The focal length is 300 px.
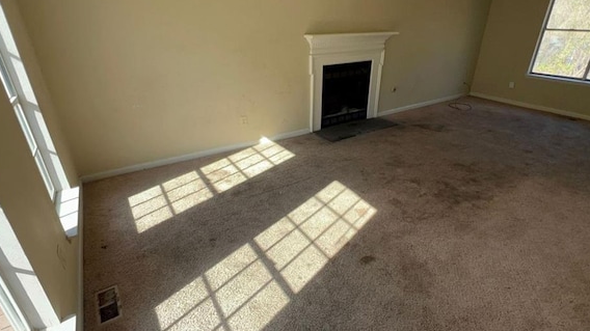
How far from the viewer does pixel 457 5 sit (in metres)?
4.80

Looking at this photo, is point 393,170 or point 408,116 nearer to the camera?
point 393,170

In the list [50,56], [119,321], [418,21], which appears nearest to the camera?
[119,321]

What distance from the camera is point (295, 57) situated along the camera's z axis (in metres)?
3.60

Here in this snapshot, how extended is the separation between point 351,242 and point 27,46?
2.75 metres

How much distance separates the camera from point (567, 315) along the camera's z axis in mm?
1629

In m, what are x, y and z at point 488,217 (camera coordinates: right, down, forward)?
(1.58, 0.42, 2.41)

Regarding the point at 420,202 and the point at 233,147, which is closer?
the point at 420,202

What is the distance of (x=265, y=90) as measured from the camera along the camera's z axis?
3.56 metres

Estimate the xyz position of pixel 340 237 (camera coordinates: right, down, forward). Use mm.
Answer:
(337, 529, 2219)

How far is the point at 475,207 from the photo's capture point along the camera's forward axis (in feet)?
8.35

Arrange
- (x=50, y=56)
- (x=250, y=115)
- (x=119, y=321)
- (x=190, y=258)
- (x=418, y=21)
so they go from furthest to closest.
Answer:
(x=418, y=21), (x=250, y=115), (x=50, y=56), (x=190, y=258), (x=119, y=321)

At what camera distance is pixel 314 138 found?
3.96 metres

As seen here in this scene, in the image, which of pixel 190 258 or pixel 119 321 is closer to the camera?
pixel 119 321

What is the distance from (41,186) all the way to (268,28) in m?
2.57

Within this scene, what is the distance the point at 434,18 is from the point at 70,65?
15.8 ft

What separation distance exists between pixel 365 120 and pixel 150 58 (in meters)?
3.03

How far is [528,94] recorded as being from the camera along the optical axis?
17.1 ft

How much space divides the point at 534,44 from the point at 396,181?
4.23m

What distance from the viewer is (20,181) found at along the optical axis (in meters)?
1.25

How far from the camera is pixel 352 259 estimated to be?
201cm

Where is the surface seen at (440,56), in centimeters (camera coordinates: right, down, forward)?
(252, -188, 508)

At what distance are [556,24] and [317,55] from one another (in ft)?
13.5
